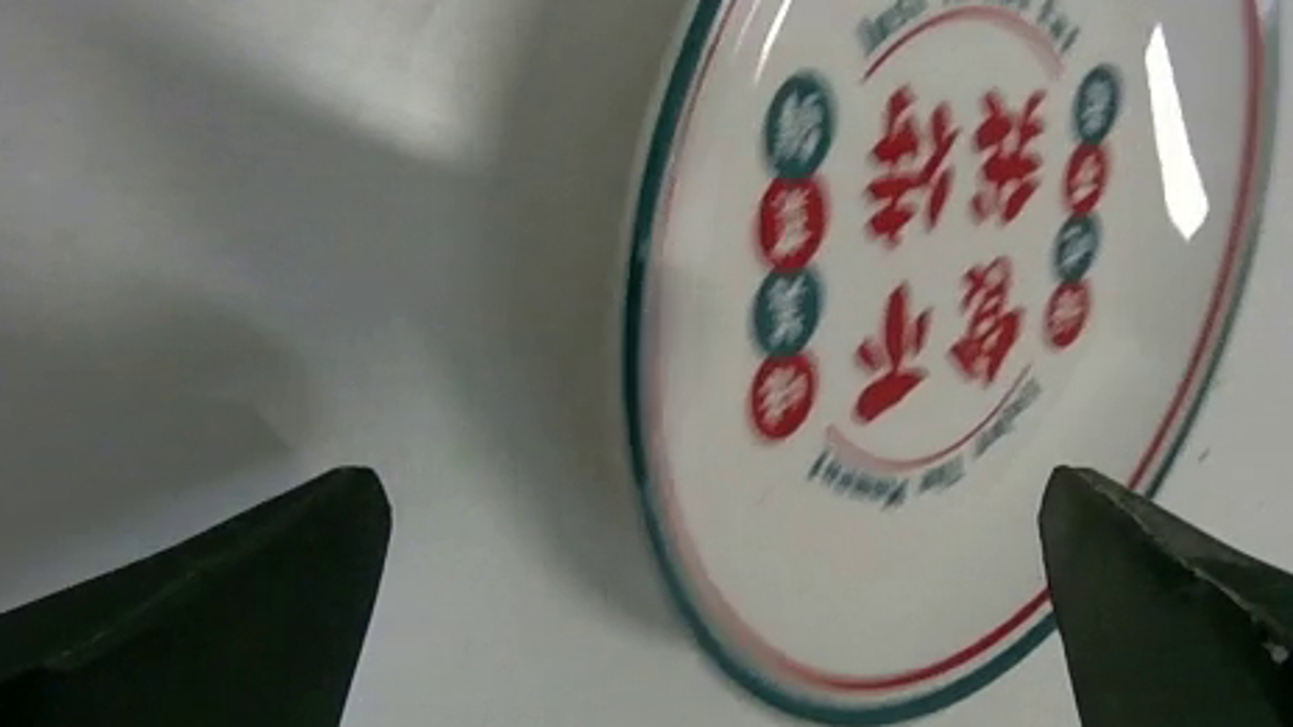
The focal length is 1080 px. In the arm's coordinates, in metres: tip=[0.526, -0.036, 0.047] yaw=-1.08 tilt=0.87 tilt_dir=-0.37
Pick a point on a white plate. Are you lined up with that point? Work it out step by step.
White plate: at (948, 188)
Where the gripper would land, going straight down: (556, 402)
Offset right in the picture ≈ 0.091 m
Offset up in the picture ≈ 0.023 m
Picture right, in the arm's axes = (cos(yaw), sin(yaw)) = (cos(-1.08), sin(-1.08)) = (0.471, -0.882)
Picture up, in the arm's axes = (-sin(yaw), cos(yaw)) = (0.882, 0.471)
Move = offset right * picture right + offset up * picture up = 0.091 * (0.471, -0.882) + 0.023 * (0.882, 0.471) = (0.063, -0.069) m
New position = tip + move = (0.526, -0.036) + (0.063, -0.069) = (0.589, -0.105) m
Distance to move = sqrt(0.063^2 + (-0.069)^2) = 0.093 m
Lined up (within 0.02 m)? 0.093 >= 0.02, so no
